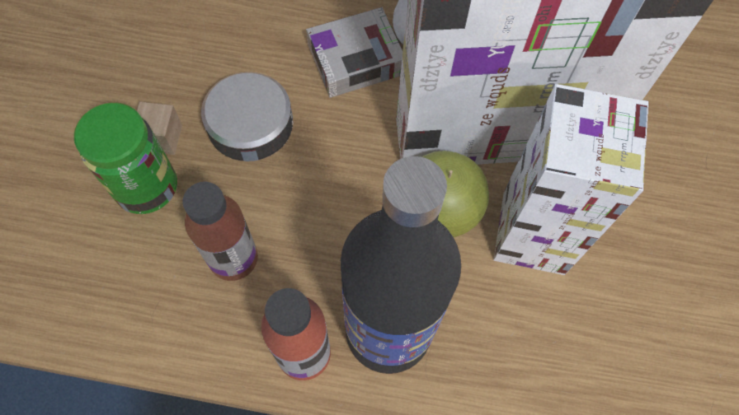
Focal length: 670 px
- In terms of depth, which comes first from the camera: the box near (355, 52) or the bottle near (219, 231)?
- The bottle
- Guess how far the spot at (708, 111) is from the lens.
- Roughly 68.8 centimetres
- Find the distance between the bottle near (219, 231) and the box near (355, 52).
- Roughly 25.7 centimetres
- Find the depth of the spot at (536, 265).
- Roughly 60.9 centimetres
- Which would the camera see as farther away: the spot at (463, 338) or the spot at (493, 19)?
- The spot at (463, 338)
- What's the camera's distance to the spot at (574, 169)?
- Roughly 45.1 centimetres
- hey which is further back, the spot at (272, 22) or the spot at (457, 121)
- The spot at (272, 22)
